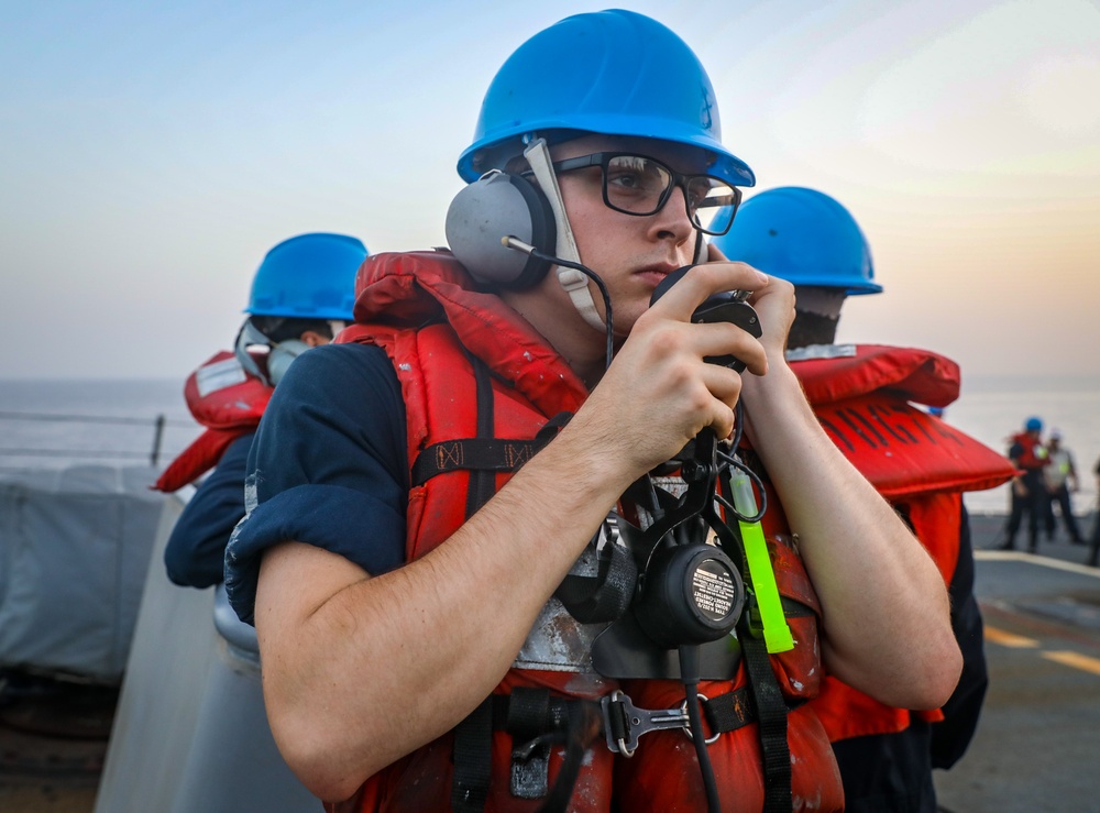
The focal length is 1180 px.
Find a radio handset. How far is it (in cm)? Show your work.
Pixel: (717, 314)
Opposite edges: (667, 276), (758, 338)
Size in the image = √((758 − 667)² + (338 − 276)²) = 110 px
Physical size ≈ 8.4 cm
Distance from the camera = focal length × physical size ÷ size in the image = 1180 × 8.4 ÷ 110 = 90.1 cm
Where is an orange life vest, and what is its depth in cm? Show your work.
Pixel: (897, 473)
Opposite edges: (890, 731), (900, 348)
Size in the image = √((900 − 890)² + (731 − 348)²) = 383 px
Physical size ≈ 40.3 cm
Distance from the camera = focal length × physical size ÷ size in the image = 1180 × 40.3 ÷ 383 = 124.2 cm
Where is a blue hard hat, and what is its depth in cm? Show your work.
Pixel: (601, 91)
Opposite edges: (486, 96), (713, 89)
Size in the image = √((713 − 486)² + (96 − 89)²) = 227 px
Physical size ≈ 21.0 cm
Distance from the camera = focal length × physical size ÷ size in the image = 1180 × 21.0 ÷ 227 = 109.2 cm
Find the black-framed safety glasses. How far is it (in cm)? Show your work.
Pixel: (657, 188)
Opposite edges: (556, 162), (736, 210)
Size in the image = √((736 − 556)² + (210 − 162)²) = 186 px
Physical size ≈ 16.7 cm
Distance from the camera = focal length × physical size ÷ size in the image = 1180 × 16.7 ÷ 186 = 105.9 cm
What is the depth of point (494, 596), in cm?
82.8
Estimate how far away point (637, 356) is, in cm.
86.3
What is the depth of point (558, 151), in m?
1.080
